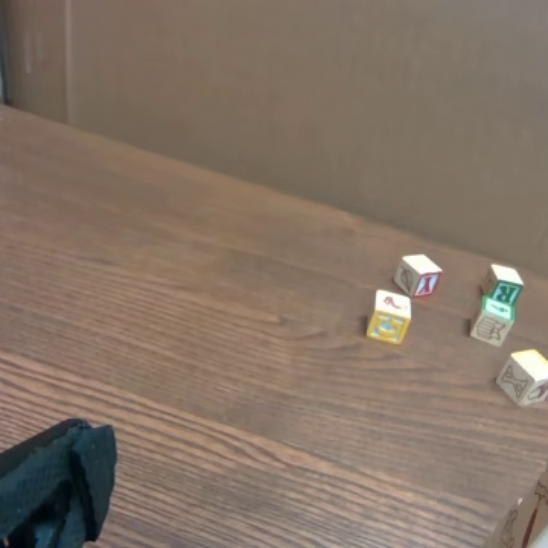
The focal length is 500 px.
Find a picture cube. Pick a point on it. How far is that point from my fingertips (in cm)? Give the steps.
Where the fingertips would meet: pixel (336, 449), depth ≈ 9.5 cm
Picture cube: pixel (419, 273), depth ≈ 47.4 cm
Ahead = object depth - fingertip depth = 47.4 - 9.5 = 37.9 cm
Right of the fingertips ≈ 7.5 cm
Down from the fingertips ≈ -3.5 cm
Distance = sqrt(ahead^2 + right^2 + down^2) = sqrt(37.9^2 + 7.5^2 + (-3.5)^2) = 38.8 cm
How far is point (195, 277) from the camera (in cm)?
42.3
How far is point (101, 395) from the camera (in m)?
0.29
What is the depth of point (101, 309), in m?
0.36
